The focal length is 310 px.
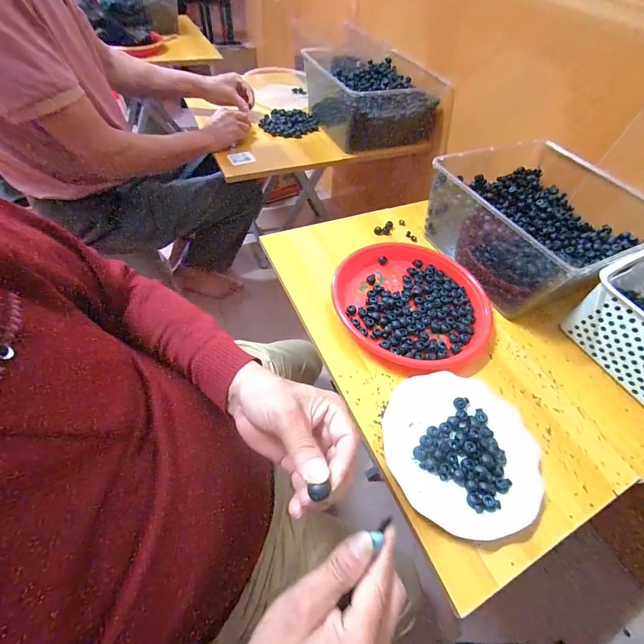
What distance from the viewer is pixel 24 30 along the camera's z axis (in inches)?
17.37

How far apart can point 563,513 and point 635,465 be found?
140 millimetres

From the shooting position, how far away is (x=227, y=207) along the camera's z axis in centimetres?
93.2

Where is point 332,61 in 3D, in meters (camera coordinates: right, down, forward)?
(0.035, -0.850, 1.019)

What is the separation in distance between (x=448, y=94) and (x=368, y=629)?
3.518 ft

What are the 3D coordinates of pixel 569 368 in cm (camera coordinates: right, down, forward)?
(38.5, 7.2, 48.6)

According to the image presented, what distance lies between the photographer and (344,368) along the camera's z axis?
0.45 m

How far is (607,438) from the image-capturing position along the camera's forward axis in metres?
0.43

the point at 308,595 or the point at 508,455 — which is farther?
the point at 508,455

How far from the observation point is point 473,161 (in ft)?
2.22

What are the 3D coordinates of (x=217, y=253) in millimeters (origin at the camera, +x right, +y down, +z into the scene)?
(-348, -228, 1043)

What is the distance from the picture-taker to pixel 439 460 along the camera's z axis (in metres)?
0.37

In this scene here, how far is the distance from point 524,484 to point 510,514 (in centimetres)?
4.1

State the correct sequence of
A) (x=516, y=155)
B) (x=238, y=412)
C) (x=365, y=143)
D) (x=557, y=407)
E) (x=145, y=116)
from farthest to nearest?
(x=145, y=116) > (x=365, y=143) > (x=516, y=155) > (x=557, y=407) > (x=238, y=412)

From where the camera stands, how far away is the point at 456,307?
519 mm

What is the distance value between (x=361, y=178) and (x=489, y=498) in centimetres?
137.0

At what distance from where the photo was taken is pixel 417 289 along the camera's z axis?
0.53 metres

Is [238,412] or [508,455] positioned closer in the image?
[238,412]

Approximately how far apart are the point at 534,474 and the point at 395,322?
0.25 metres

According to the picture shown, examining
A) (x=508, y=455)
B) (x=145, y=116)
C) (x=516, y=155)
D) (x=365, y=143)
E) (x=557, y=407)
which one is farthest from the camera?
(x=145, y=116)

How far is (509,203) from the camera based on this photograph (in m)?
0.64

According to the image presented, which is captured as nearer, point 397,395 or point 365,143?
point 397,395

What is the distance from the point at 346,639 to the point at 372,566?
0.04 metres
